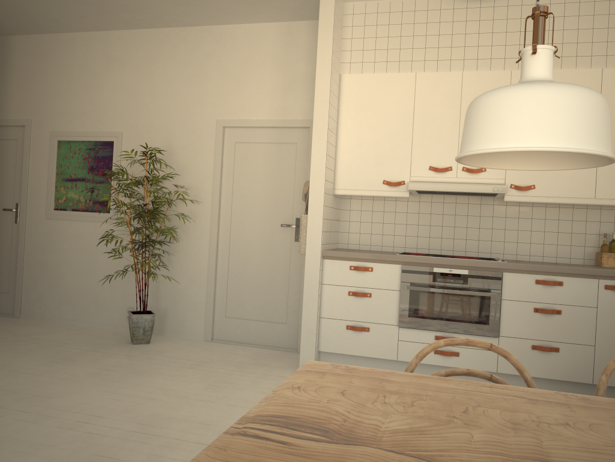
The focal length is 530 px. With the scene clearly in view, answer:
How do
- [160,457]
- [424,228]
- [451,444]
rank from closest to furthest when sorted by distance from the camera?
[451,444] → [160,457] → [424,228]

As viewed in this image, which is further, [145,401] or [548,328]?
[548,328]

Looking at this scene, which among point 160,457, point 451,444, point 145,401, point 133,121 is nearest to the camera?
point 451,444

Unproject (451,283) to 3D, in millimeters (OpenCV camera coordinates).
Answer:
(1019, 394, 3758)

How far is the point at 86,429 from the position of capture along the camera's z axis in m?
2.73

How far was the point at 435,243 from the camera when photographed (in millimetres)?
4347

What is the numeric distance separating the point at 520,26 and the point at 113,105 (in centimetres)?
369

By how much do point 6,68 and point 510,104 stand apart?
19.9ft

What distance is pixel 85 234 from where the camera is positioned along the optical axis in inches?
207

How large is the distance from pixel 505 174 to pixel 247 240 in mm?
2254

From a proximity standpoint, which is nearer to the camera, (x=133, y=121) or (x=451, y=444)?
(x=451, y=444)

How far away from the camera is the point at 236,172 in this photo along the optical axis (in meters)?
4.86

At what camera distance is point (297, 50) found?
4688 mm

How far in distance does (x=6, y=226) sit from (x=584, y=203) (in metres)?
5.39

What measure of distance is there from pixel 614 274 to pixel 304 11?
122 inches

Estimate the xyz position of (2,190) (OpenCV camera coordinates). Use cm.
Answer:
(-319, -38, 557)

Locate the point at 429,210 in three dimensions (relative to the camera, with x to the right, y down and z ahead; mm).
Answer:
(996, -133, 4363)

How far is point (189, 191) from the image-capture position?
16.2 feet

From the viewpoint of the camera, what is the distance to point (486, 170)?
12.9 feet

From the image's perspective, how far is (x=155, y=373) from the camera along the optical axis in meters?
3.79

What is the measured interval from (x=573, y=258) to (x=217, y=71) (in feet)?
11.2

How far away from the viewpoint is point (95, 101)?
5236 mm

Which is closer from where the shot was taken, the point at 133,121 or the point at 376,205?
the point at 376,205
